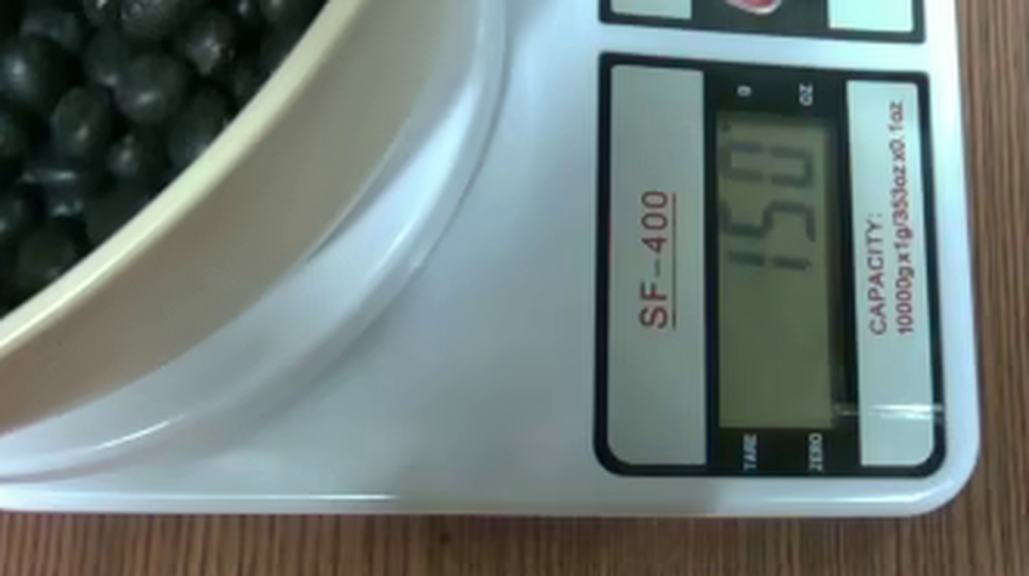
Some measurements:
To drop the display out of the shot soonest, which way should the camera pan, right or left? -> Left.
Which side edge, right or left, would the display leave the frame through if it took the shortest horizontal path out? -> Right.
